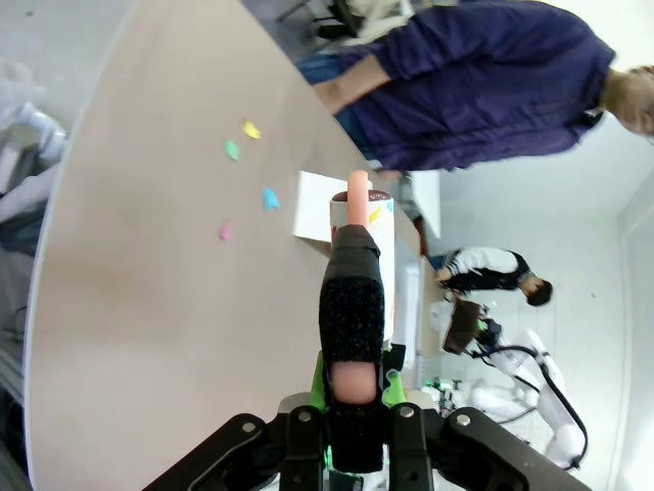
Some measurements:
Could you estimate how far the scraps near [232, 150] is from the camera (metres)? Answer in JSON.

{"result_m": 0.409}

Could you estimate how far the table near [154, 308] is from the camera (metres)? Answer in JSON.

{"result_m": 0.306}

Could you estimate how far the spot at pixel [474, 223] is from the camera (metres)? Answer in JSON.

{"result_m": 4.003}

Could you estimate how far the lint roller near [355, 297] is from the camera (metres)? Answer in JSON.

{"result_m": 0.092}

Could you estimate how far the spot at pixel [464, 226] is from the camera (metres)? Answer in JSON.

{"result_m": 4.053}

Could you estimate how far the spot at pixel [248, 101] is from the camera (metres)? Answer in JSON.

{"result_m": 0.435}

